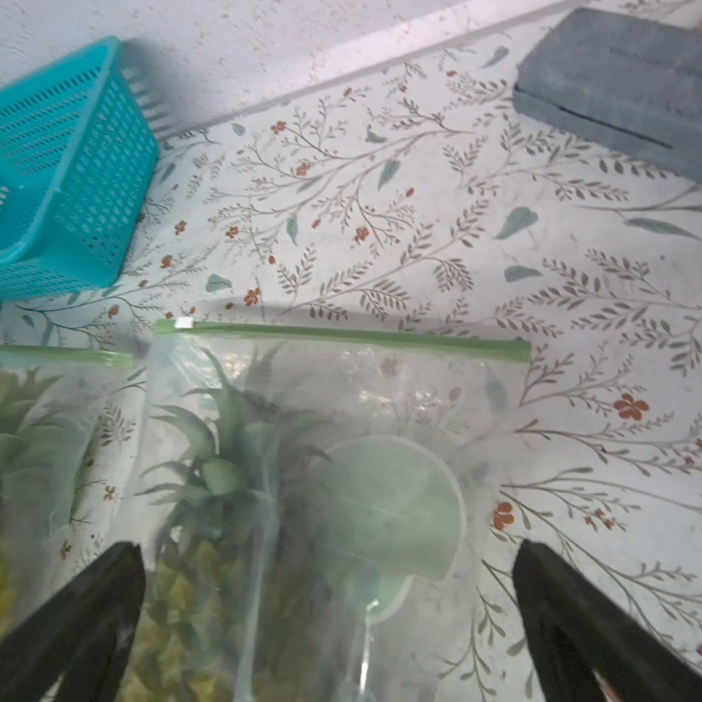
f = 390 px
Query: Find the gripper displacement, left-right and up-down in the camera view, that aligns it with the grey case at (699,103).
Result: right: 21.4 centimetres, then up: 10.3 centimetres
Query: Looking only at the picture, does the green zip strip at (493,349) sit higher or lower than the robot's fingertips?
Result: higher
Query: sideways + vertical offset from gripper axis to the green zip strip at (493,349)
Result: right: 9.7 centimetres, then down: 2.1 centimetres
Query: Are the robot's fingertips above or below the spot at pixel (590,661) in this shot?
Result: above
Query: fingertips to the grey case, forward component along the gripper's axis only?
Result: 20.3 centimetres
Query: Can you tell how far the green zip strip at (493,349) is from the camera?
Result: 23.8 centimetres
